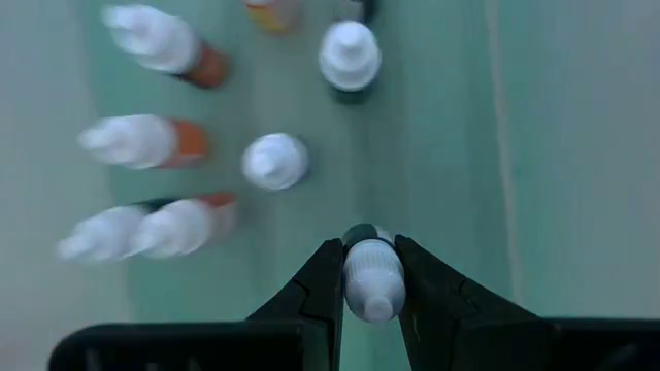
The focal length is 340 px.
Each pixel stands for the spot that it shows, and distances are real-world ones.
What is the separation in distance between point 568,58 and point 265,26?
117 millimetres

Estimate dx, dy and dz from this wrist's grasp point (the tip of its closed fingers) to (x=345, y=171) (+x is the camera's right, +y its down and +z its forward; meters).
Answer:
(-0.005, -0.026, 0.027)

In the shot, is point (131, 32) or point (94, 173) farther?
point (94, 173)

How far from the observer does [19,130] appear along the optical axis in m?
0.146

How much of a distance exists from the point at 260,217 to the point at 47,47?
0.384 feet

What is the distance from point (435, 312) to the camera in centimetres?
6.5

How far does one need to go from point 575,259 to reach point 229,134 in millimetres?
150

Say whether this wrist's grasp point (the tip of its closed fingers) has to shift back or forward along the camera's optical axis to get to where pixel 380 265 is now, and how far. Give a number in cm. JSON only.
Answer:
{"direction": "back", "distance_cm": 3.0}

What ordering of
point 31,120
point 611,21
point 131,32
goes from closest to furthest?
point 131,32
point 611,21
point 31,120

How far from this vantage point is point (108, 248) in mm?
105

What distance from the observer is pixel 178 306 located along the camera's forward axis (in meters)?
0.147

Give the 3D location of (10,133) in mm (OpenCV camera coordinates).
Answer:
(-142, -24, 146)

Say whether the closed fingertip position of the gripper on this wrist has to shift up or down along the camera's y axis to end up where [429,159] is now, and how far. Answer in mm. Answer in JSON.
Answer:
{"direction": "up", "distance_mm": 31}

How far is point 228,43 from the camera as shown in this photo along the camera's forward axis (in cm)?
13.6

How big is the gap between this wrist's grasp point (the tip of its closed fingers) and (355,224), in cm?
2.9

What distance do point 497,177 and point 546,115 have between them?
3.0cm

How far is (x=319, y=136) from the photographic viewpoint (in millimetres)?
136

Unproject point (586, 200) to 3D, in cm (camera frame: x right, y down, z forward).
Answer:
(10.0, 0.5, 13.1)

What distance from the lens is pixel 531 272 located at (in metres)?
0.135

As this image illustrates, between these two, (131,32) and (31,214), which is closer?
(131,32)

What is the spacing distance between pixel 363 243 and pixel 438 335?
33 mm

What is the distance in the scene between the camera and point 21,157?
0.147 meters

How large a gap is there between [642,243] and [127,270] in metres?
0.216

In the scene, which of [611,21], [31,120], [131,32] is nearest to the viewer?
[131,32]

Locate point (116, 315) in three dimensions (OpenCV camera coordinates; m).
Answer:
(-0.099, 0.058, 0.150)

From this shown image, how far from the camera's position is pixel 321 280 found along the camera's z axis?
0.242 ft
